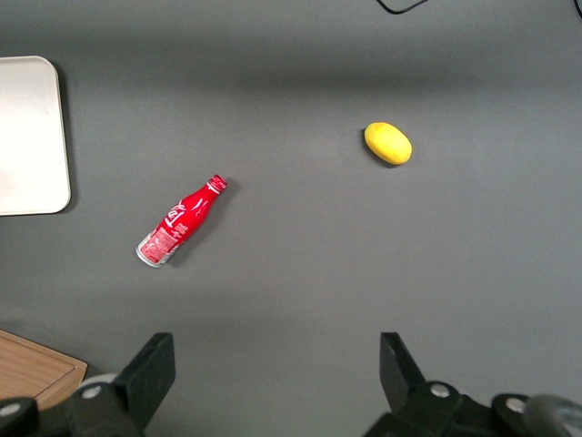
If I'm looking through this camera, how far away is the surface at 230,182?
58.6 cm.
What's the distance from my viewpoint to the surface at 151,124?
57.0 cm.
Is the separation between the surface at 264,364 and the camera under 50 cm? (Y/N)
N.
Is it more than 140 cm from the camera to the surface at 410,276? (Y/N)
N.
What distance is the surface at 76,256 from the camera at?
59.3 cm.
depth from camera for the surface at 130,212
58.4 cm.
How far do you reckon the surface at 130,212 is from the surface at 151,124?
14.5 cm.
